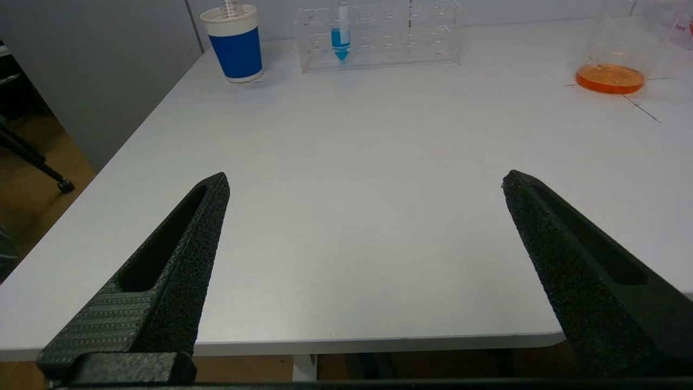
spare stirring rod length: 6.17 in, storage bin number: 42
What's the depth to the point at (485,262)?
9.8 inches.

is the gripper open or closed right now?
it's open.

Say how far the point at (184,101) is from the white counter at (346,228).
13.4 inches.

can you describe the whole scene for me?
a white table stretches out in front of a black gripper, with most of its surface bare. along the back there's a blue and white paper cup, a clear rack holding a tube of blue liquid, and a clear container with some orange liquid in it. a grey panel and a bit of brown floor show on the left.

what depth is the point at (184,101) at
19.2 inches.

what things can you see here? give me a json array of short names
["white table", "blue and white paper cup", "clear rack", "tube with blue liquid", "clear container with orange liquid", "black gripper fingers"]

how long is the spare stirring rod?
6.17 in

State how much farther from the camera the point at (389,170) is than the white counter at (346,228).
2.0 inches.

